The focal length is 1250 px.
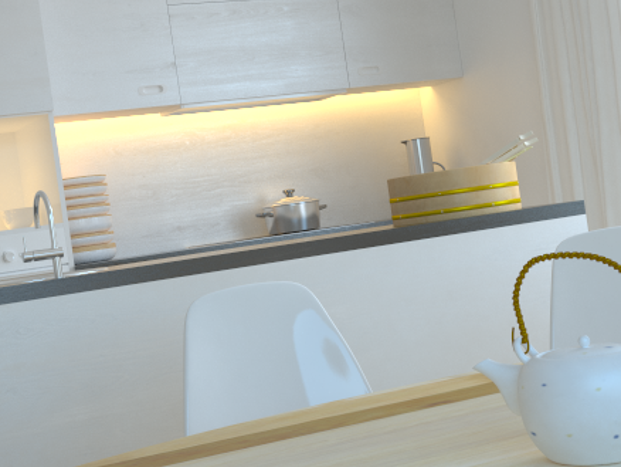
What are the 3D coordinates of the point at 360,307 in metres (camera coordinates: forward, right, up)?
(3.24, 0.13, -0.19)

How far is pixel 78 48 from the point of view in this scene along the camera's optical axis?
5.00 meters

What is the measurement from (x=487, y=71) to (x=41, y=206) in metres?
2.07

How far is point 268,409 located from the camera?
7.58ft

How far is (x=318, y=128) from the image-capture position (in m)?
5.91

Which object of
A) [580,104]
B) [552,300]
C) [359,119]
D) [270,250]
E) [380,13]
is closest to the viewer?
[552,300]

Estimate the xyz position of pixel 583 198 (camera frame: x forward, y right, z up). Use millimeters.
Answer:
(5040, 1079, 141)

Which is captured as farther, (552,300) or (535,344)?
(535,344)

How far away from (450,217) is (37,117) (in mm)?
1978

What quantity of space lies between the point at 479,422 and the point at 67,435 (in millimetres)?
1531

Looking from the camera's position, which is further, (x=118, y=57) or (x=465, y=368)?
(x=118, y=57)

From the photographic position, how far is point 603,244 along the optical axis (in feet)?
8.66

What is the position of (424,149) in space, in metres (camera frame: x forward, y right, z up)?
(5.87, 0.53, 0.39)

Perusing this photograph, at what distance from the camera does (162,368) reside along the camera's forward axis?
2.99 metres

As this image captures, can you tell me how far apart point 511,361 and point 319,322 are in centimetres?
119

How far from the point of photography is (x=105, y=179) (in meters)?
5.43

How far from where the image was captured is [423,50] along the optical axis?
5.73 meters

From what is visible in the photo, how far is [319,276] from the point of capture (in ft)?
10.5

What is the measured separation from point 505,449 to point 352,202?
4.59 m

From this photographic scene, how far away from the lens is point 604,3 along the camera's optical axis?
189 inches

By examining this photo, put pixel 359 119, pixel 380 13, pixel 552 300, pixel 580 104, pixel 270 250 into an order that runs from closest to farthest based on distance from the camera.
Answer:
pixel 552 300, pixel 270 250, pixel 580 104, pixel 380 13, pixel 359 119

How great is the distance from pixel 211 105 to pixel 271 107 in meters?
0.58

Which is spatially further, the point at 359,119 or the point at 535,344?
the point at 359,119
